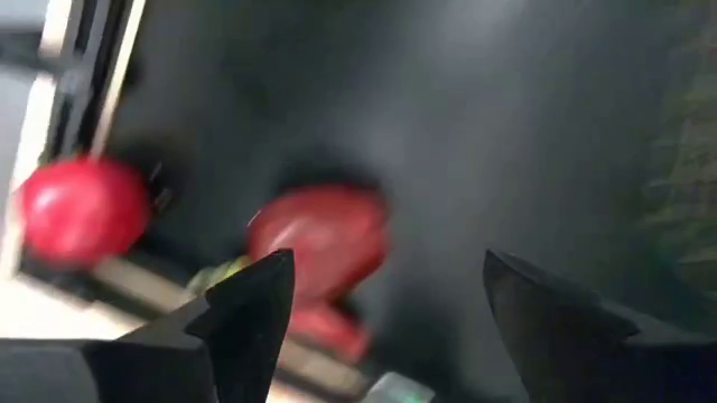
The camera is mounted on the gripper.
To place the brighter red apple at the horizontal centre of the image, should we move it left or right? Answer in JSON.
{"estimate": "right"}

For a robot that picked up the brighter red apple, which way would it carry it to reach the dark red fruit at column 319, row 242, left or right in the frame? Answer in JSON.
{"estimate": "right"}

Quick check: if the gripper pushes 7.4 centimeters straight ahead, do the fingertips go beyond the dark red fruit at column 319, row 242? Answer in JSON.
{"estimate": false}

